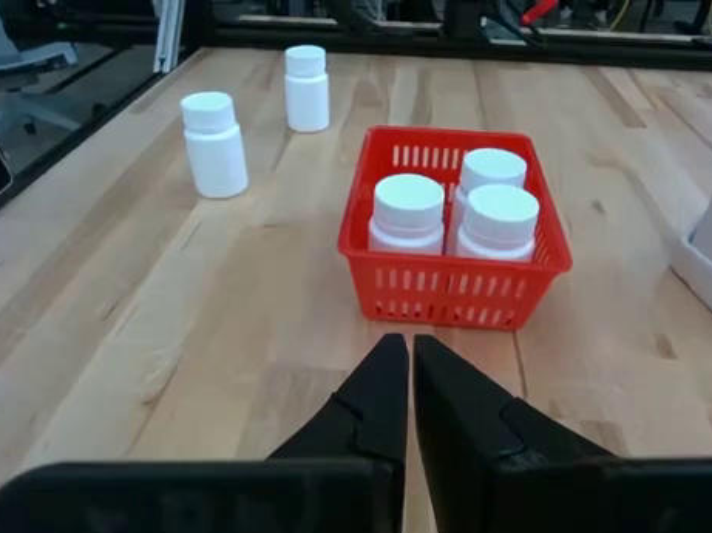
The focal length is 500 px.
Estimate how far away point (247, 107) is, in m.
0.53
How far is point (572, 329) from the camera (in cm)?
28.4
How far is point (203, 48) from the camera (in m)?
0.69
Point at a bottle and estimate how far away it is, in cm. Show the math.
Location: (212, 132)
Endpoints: (205, 93), (223, 197)
Size in the image = √((223 − 205)² + (197 − 93)²) = 106 px
Physical size ≈ 7.5 cm
Depth = focal length × physical size ÷ size in the image = 500 × 7.5 ÷ 106 = 35.4 cm
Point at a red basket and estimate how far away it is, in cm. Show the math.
Location: (417, 288)
Endpoints: (341, 221), (563, 234)
Size in the image = √((563 − 341)² + (234 − 221)²) = 222 px
Physical size ≈ 11.3 cm
Depth = focal length × physical size ÷ size in the image = 500 × 11.3 ÷ 222 = 25.5 cm
